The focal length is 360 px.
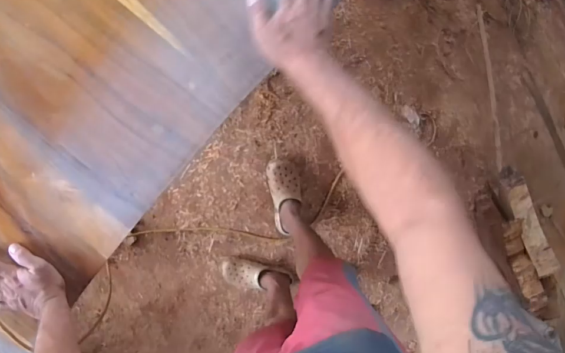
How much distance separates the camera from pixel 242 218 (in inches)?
51.58

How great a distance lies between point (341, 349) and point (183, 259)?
87.8 cm

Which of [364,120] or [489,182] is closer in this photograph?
[364,120]

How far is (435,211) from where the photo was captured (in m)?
0.31

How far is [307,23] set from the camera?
0.46m

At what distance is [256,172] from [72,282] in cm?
86.0

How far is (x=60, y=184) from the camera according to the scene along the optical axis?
0.46 metres

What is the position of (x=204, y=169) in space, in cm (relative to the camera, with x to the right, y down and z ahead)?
(-27.4, -2.7, 125.6)

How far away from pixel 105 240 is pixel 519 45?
208.2 centimetres

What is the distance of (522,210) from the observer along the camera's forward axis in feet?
3.93

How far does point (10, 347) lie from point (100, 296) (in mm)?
823

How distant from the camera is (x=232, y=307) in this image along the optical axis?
1374 mm

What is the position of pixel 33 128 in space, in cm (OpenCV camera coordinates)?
(-35.5, -7.4, 43.2)

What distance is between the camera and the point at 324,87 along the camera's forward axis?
0.42 m

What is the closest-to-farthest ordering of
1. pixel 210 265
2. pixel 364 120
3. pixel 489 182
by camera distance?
pixel 364 120 < pixel 210 265 < pixel 489 182

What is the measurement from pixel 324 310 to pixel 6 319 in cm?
60.6

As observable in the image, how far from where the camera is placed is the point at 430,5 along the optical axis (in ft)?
4.54

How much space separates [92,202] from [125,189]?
0.184 ft

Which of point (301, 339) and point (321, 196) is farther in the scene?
point (321, 196)

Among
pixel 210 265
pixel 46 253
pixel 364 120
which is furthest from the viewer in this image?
pixel 210 265

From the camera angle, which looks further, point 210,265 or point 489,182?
point 489,182

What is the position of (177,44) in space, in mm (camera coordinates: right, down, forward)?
(-143, -186, 469)

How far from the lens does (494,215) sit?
1.49 m
